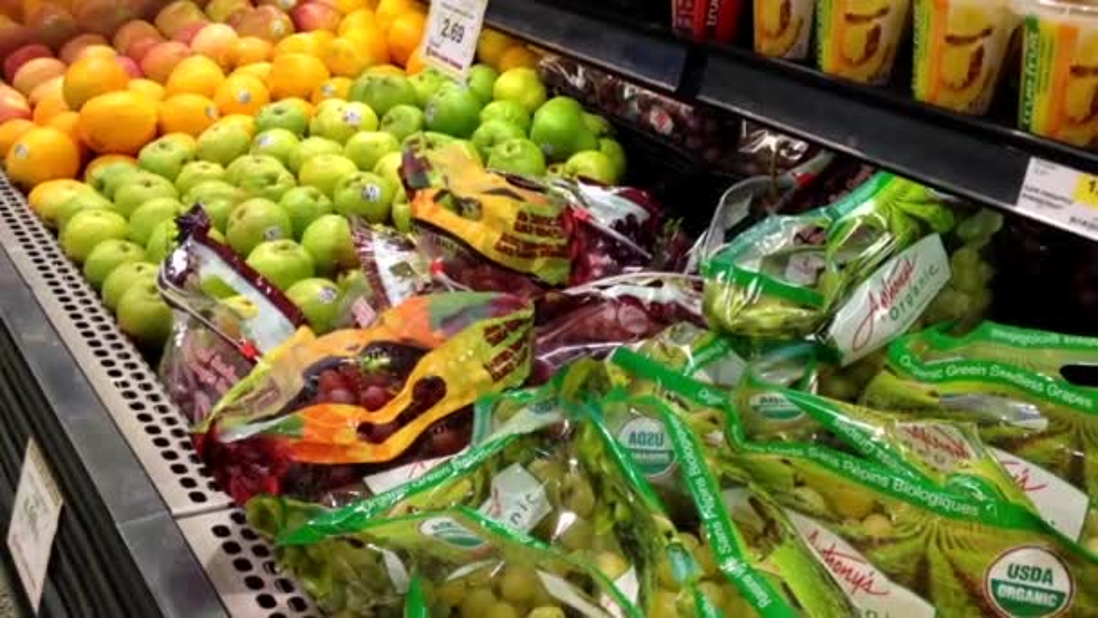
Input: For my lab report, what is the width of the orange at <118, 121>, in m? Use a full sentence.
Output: The real-world width of the orange at <118, 121> is close to 0.087 meters.
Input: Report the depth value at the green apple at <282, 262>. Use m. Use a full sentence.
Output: From the viewpoint of this photo, the green apple at <282, 262> is 1.766 meters away.
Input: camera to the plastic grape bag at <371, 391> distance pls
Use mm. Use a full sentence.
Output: The depth of the plastic grape bag at <371, 391> is 1407 millimeters.
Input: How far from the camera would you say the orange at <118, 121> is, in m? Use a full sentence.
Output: From the viewpoint of this photo, the orange at <118, 121> is 2.147 meters away.
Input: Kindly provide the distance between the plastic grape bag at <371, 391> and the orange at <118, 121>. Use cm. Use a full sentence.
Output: As the crow flies, the plastic grape bag at <371, 391> to the orange at <118, 121> is 86.5 centimeters.
